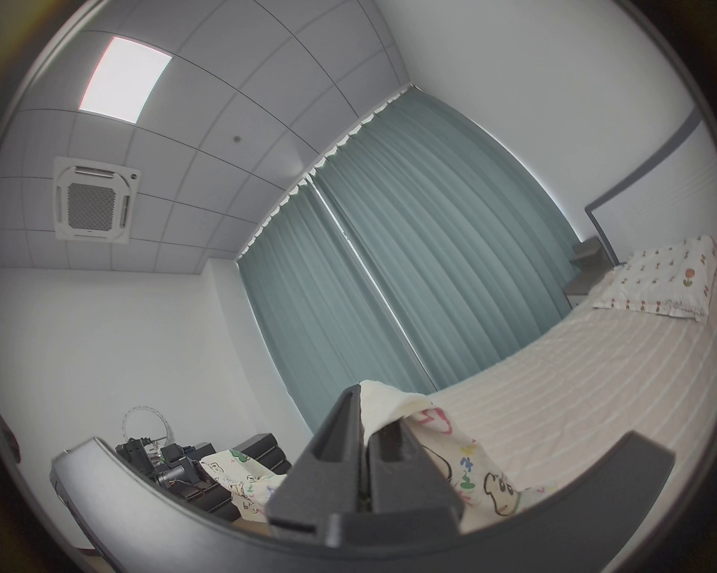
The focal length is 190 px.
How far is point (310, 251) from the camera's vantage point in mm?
2018

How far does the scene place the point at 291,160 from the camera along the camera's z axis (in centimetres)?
181.7

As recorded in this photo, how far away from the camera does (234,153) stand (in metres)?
1.38

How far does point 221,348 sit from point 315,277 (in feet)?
5.20

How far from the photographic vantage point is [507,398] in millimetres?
649

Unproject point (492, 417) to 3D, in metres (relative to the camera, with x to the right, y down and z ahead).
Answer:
(0.561, 0.545, 0.605)

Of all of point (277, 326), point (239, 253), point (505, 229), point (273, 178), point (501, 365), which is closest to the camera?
point (501, 365)

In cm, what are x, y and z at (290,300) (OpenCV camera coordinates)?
(-77.2, 15.9, 214.6)

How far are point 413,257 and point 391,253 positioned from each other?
7.77 inches

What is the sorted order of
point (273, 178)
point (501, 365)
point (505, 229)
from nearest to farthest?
point (501, 365), point (505, 229), point (273, 178)

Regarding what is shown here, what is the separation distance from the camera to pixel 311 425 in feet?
6.64

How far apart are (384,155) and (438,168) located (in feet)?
1.81

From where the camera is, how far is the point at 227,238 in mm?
2250

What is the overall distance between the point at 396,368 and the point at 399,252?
1.00 meters

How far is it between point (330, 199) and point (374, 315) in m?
1.27

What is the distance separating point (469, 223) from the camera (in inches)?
52.93

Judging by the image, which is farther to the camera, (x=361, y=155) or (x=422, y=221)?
(x=361, y=155)

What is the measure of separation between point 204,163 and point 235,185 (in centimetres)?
42.5

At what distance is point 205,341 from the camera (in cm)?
202.7

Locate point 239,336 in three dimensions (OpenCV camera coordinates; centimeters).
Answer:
(-145.5, 60.8, 209.8)

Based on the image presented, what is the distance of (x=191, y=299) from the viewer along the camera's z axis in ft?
7.03

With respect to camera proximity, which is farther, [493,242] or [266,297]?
[266,297]

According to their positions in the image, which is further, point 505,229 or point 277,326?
point 277,326
